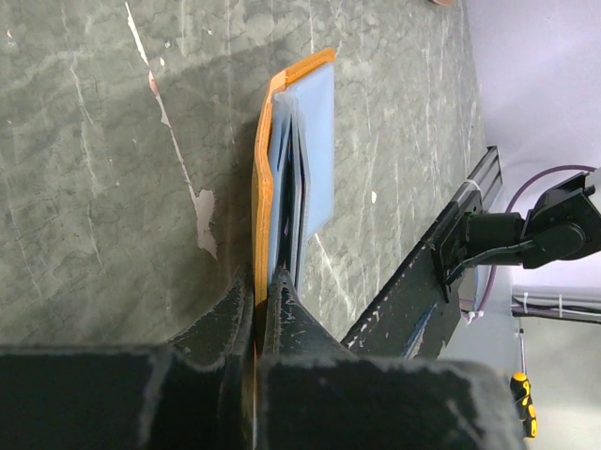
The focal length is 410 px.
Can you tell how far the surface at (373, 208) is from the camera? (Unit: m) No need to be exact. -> About 0.33 m
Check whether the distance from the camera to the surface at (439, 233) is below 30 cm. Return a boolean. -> False
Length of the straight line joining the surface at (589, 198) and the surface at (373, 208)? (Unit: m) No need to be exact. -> About 0.22 m
